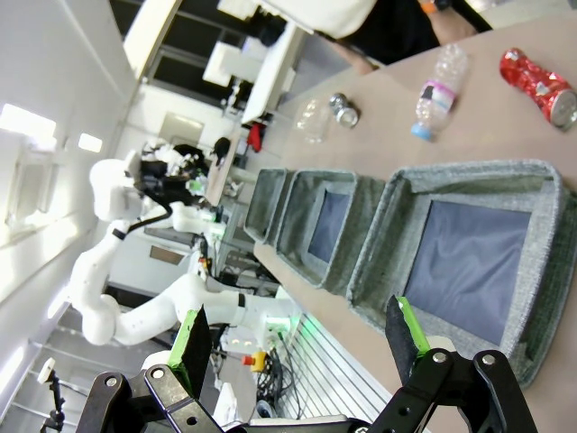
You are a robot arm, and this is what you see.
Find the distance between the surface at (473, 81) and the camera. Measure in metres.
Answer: 0.43
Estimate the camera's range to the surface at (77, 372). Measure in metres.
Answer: 3.08
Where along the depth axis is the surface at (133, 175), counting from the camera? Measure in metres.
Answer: 0.81
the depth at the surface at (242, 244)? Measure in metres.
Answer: 2.56
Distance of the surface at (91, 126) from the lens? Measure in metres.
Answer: 3.84
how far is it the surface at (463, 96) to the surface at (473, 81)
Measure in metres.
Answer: 0.03
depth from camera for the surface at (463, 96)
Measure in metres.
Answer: 0.45
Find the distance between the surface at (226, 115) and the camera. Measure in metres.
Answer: 5.97
